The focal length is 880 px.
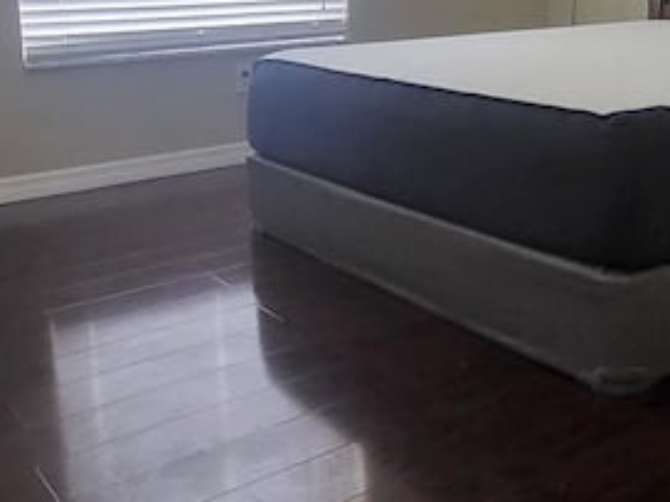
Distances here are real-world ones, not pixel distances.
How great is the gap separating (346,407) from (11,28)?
2.00m

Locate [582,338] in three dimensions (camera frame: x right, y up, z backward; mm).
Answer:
(463, -162, -1629)

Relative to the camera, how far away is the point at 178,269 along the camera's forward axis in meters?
2.43

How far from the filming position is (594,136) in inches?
59.8

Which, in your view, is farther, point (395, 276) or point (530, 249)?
point (395, 276)

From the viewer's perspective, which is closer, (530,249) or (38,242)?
(530,249)

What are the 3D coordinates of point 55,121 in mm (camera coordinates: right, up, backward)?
(-952, 457, -3176)

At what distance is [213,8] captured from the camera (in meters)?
3.36

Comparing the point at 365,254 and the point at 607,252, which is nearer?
the point at 607,252

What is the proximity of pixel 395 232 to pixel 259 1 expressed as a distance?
1751 millimetres

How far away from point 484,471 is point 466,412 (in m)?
0.19

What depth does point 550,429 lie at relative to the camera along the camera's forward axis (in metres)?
1.54

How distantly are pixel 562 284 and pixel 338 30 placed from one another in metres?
2.31

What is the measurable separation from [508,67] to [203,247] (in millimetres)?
1016

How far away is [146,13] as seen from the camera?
10.6ft

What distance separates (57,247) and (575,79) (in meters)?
1.56

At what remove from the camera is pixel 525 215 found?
1675 mm

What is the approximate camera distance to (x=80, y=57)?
3.14m

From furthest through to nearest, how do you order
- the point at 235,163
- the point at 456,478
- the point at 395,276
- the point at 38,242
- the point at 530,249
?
the point at 235,163 → the point at 38,242 → the point at 395,276 → the point at 530,249 → the point at 456,478

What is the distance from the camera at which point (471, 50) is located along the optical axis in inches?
98.0

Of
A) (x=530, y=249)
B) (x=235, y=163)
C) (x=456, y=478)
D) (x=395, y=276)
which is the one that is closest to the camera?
(x=456, y=478)

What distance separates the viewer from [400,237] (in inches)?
80.1

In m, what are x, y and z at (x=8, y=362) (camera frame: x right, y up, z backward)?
(-0.65, -0.22, -1.95)
